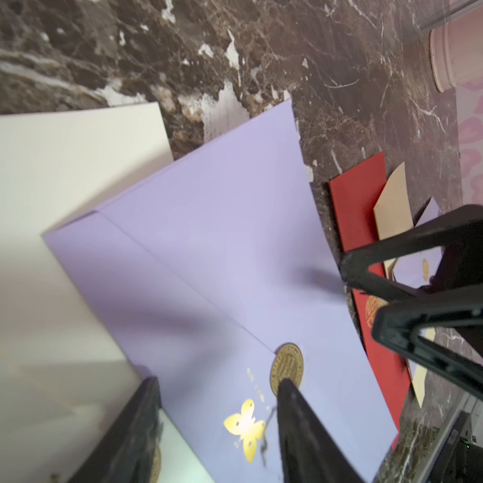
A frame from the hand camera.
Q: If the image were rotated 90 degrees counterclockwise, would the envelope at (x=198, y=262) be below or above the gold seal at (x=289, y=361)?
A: below
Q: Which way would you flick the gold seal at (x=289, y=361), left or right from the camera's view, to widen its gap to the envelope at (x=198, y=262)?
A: right
